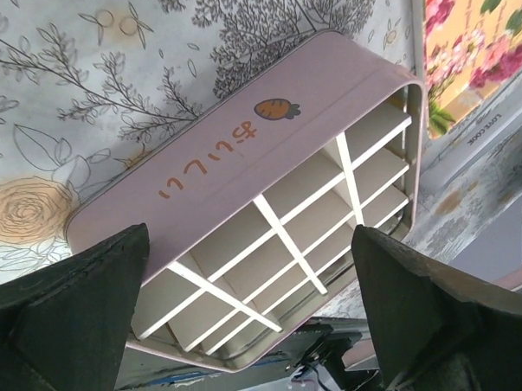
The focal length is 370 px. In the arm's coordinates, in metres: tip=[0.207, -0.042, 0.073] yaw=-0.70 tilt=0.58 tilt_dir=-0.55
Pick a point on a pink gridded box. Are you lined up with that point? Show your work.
Pink gridded box: at (290, 168)
Going straight down, the gripper lands at: (182, 146)
Gap right in the picture ≈ 0.024 m
Gap up in the picture ≈ 0.016 m (measured in the arm's xy plane; from this camera angle, the point appears below the landing spot)
Picture right, in the arm's axes = (cos(yaw), sin(yaw)) = (cos(-0.70), sin(-0.70)) = (0.765, -0.644)
Picture up, in the arm's axes = (-sin(yaw), cos(yaw)) = (0.644, 0.765)
Move = gap right × picture right + gap up × picture up = 0.024 × (0.765, -0.644) + 0.016 × (0.644, 0.765) = (0.029, -0.003) m
Target = tip + move = (0.207, -0.042) + (0.029, -0.003) = (0.236, -0.045) m
Distance to move = √(0.029² + (-0.003)²) = 0.029 m
Lined up (within 0.02 m)? 0.029 ≥ 0.02, so no
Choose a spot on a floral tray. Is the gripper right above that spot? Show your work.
Floral tray: at (497, 16)
Going straight down, the gripper lands at: (182, 146)
Gap right in the picture ≈ 0.246 m
Gap up in the picture ≈ 0.017 m
Picture right, in the arm's axes = (cos(yaw), sin(yaw)) = (cos(-0.70), sin(-0.70)) = (0.765, -0.644)
Picture up, in the arm's axes = (-sin(yaw), cos(yaw)) = (0.644, 0.765)
Move = gap right × picture right + gap up × picture up = 0.246 × (0.765, -0.644) + 0.017 × (0.644, 0.765) = (0.199, -0.145) m
Target = tip + move = (0.207, -0.042) + (0.199, -0.145) = (0.406, -0.187) m
Distance to move = √(0.199² + (-0.145)²) = 0.246 m
Lined up (within 0.02 m)? 0.246 ≥ 0.02, so no
